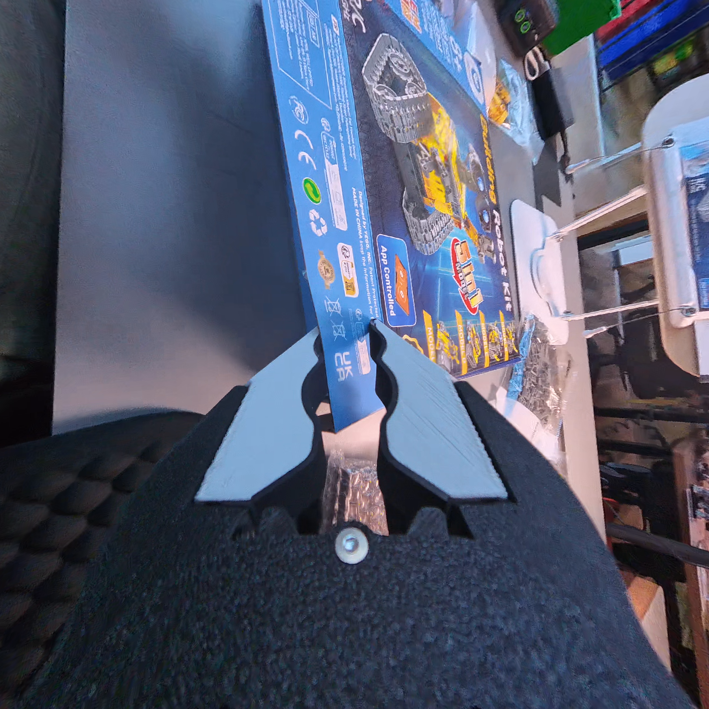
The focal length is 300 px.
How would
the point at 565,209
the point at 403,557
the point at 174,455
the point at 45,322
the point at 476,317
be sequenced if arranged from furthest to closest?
the point at 565,209
the point at 476,317
the point at 45,322
the point at 174,455
the point at 403,557

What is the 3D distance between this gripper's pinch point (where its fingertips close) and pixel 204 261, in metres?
0.12

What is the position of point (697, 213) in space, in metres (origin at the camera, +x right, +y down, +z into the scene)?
(0.370, -0.152, 0.321)

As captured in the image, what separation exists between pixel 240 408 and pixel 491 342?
23.9 centimetres

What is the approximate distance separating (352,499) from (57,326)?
0.20 metres

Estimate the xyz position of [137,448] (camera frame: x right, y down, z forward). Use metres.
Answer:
(-0.112, 0.048, 0.153)

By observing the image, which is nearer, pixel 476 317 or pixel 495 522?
pixel 495 522

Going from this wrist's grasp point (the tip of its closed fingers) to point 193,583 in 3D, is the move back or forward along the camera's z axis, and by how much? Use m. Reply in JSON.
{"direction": "back", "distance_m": 0.106}

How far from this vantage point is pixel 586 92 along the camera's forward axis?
3073 millimetres

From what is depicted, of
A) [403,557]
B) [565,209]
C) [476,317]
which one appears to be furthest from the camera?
[565,209]

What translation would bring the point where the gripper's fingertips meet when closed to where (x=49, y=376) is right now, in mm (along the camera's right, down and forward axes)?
(-165, 26, 9)

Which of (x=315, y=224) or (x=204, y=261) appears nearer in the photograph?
(x=315, y=224)

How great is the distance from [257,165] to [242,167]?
13 mm

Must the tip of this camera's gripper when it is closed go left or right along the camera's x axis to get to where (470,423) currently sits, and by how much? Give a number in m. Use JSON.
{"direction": "right", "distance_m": 0.032}

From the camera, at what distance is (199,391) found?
0.19 meters

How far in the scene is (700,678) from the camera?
119.3 centimetres

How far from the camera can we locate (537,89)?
0.54m

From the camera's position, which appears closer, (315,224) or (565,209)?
(315,224)

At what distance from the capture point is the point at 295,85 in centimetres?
13.0

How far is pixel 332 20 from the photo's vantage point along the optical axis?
153 millimetres

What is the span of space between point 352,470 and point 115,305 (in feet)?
0.58

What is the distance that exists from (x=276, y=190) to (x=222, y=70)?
0.280 feet

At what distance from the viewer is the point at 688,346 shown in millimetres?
329

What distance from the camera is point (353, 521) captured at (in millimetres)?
197

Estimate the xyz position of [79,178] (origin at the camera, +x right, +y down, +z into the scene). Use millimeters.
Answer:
(-150, -96, 162)

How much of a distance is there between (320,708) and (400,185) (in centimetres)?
21.3

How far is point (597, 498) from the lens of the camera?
1.837 ft
